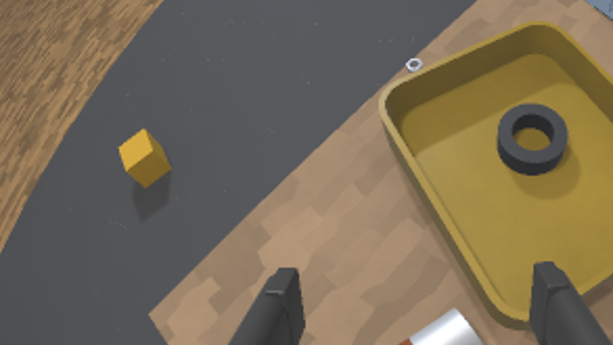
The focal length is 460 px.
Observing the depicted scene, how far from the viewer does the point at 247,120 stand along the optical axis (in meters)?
0.413

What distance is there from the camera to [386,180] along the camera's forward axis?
0.340 meters

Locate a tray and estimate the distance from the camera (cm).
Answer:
(549,210), 28.3 cm

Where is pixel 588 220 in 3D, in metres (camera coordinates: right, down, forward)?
(0.191, 0.038, 0.269)

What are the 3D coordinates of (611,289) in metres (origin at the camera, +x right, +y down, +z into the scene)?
(0.195, 0.084, 0.245)

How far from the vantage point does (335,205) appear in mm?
343

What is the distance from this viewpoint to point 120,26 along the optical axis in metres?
2.285

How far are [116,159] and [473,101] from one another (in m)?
0.349

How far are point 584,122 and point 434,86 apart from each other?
0.125 meters

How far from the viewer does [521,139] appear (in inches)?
12.43

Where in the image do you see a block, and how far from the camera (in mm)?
(145, 157), 388 mm

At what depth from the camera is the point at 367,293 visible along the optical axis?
30.3 cm

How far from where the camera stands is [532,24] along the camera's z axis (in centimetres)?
32.1

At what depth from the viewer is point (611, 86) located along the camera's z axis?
0.274 m
